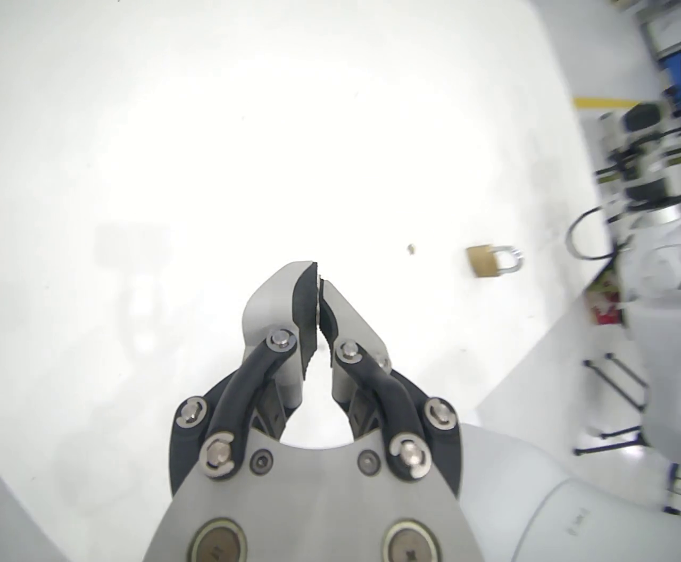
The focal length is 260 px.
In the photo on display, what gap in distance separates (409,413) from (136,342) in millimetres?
210

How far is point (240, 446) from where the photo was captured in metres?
0.061

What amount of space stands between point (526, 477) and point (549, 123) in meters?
0.595

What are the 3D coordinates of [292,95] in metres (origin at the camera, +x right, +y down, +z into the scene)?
(-0.030, -0.190, 0.250)

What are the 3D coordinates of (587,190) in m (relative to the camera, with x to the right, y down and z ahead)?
(0.560, -0.197, 0.495)

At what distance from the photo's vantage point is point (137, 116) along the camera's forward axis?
19.6cm

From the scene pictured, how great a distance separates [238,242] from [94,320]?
12.3 cm

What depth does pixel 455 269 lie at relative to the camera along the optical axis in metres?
0.335

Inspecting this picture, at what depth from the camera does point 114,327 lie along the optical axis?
188 mm

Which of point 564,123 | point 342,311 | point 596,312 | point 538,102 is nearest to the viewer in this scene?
point 342,311

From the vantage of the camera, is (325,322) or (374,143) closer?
(325,322)

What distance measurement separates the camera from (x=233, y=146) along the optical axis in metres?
0.226

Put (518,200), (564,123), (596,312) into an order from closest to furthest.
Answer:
(518,200) < (564,123) < (596,312)

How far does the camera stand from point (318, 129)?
261 millimetres

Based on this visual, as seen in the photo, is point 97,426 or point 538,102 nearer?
point 97,426

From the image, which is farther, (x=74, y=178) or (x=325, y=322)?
(x=74, y=178)

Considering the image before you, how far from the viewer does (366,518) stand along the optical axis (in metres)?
0.050

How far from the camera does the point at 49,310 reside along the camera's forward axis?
0.171 m

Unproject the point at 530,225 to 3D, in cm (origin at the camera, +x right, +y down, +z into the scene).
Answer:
(34.7, -9.7, 40.7)

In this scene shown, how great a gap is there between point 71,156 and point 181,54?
12.9cm

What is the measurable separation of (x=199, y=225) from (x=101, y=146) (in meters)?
0.093

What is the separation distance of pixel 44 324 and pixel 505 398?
1.814 metres

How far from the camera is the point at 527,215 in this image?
0.404 metres
